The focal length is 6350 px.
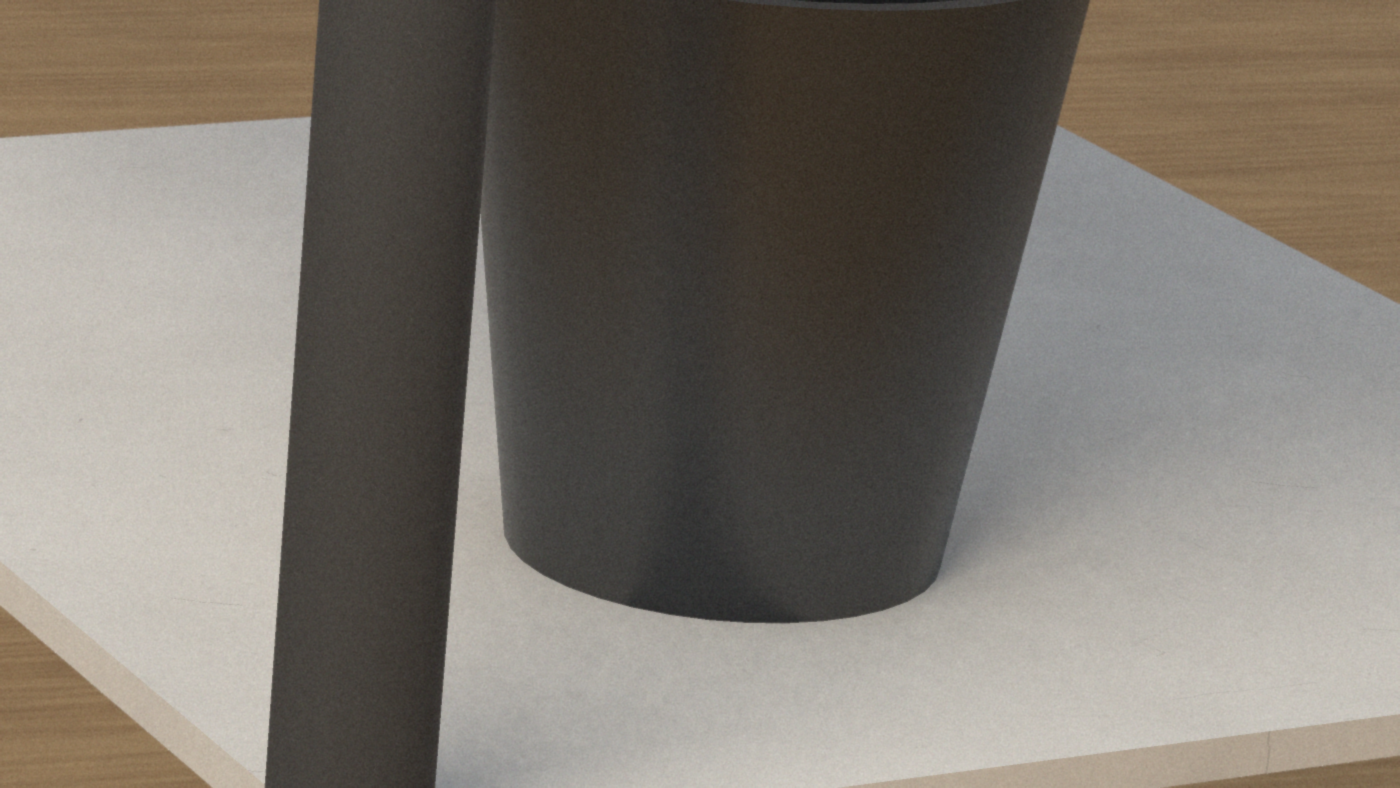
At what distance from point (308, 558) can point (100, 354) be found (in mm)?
183

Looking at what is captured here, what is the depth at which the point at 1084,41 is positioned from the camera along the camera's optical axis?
7.209ft

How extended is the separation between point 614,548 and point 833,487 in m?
0.03

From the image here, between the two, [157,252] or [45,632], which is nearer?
[45,632]

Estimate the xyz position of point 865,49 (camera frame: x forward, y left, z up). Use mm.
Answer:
(753, -20, 41)

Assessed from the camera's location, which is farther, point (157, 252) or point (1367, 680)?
point (157, 252)

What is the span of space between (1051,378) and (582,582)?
121 millimetres

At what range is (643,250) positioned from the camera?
0.77 m

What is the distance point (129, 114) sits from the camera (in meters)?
2.01

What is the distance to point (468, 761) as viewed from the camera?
2.409 feet

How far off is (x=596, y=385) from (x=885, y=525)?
41 mm

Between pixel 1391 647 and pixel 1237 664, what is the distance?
2.3 centimetres

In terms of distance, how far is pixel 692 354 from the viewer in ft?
2.53

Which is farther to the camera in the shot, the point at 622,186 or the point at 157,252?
the point at 157,252

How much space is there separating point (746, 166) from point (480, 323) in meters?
0.14

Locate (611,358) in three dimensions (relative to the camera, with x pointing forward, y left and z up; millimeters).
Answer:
(775, 11, 4)

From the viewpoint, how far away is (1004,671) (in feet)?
2.55

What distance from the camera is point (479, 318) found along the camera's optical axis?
0.89m

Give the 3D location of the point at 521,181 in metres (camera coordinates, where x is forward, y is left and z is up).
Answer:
(0.776, 0.022, 0.026)

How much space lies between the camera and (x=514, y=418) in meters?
0.79

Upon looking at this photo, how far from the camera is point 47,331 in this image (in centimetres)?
87.2
